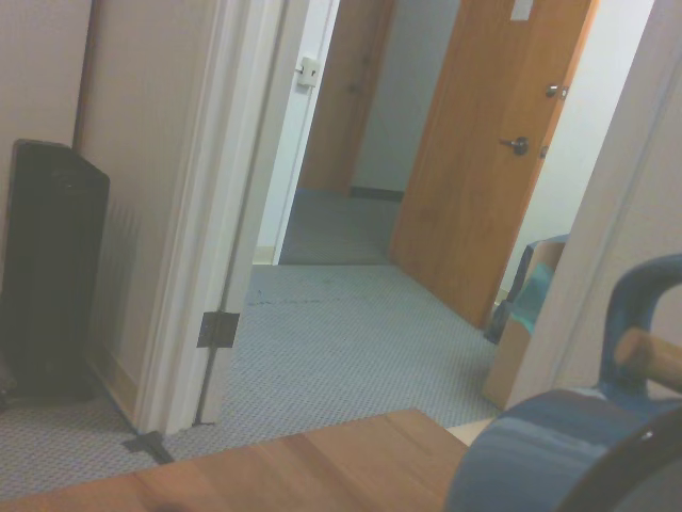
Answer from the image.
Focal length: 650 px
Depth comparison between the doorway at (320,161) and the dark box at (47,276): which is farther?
doorway
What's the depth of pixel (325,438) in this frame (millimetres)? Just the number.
494
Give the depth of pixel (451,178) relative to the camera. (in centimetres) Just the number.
366.0
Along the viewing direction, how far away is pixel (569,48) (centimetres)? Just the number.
296.9
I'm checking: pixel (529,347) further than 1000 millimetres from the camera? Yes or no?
no
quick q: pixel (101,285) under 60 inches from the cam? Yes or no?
no
